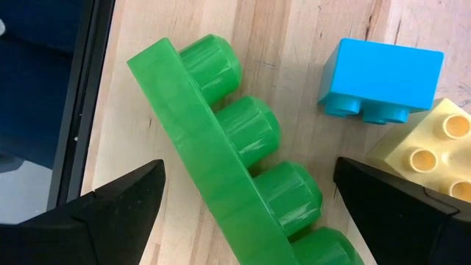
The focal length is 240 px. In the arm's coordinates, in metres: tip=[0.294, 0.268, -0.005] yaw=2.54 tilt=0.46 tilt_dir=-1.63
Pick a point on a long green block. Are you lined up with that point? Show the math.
Long green block: pixel (235, 169)
Going straight down, the gripper lands at: (257, 172)
Gap right in the image ≈ -0.002 m
Gap up in the image ≈ 0.005 m
Image right, in the arm's axes = (cos(yaw), sin(yaw)) = (cos(2.54), sin(2.54)) = (-0.824, 0.566)
Image up, in the arm's axes = (-sin(yaw), cos(yaw)) = (-0.566, -0.824)
Move = gap right · image right + gap up · image up = -0.002 · (-0.824, 0.566) + 0.005 · (-0.566, -0.824) = (-0.001, -0.005) m
New position = tip + move = (0.294, 0.268) + (-0.001, -0.005) = (0.293, 0.263) m
Length of the move = √((-0.001)² + (-0.005)²) = 0.005 m
Lined up (within 0.02 m)? 0.005 < 0.02, so yes
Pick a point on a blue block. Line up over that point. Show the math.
Blue block: pixel (379, 82)
Going straight down, the gripper lands at: (257, 172)
Gap right in the image ≈ 0.043 m
Gap up in the image ≈ 0.033 m
Image right, in the arm's axes = (cos(yaw), sin(yaw)) = (cos(2.54), sin(2.54)) = (-0.824, 0.566)
Image up, in the arm's axes = (-sin(yaw), cos(yaw)) = (-0.566, -0.824)
Move = gap right · image right + gap up · image up = 0.043 · (-0.824, 0.566) + 0.033 · (-0.566, -0.824) = (-0.054, -0.003) m
New position = tip + move = (0.294, 0.268) + (-0.054, -0.003) = (0.240, 0.265) m
Length of the move = √((-0.054)² + (-0.003)²) = 0.054 m
Lined up before the move (within 0.02 m)? 0.054 ≥ 0.02, so no
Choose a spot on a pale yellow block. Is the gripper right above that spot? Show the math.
Pale yellow block: pixel (427, 148)
Going straight down, the gripper lands at: (257, 172)
Gap right in the image ≈ 0.061 m
Gap up in the image ≈ 0.012 m
Image right, in the arm's axes = (cos(yaw), sin(yaw)) = (cos(2.54), sin(2.54)) = (-0.824, 0.566)
Image up, in the arm's axes = (-sin(yaw), cos(yaw)) = (-0.566, -0.824)
Move = gap right · image right + gap up · image up = 0.061 · (-0.824, 0.566) + 0.012 · (-0.566, -0.824) = (-0.057, 0.025) m
New position = tip + move = (0.294, 0.268) + (-0.057, 0.025) = (0.237, 0.293) m
Length of the move = √((-0.057)² + 0.025²) = 0.062 m
Lined up (within 0.02 m)? 0.062 ≥ 0.02, so no
